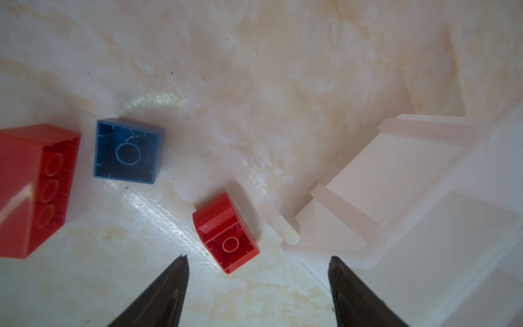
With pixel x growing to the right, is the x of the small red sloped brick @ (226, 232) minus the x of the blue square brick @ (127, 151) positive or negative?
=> positive
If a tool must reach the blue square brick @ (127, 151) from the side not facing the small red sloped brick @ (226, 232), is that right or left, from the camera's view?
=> left
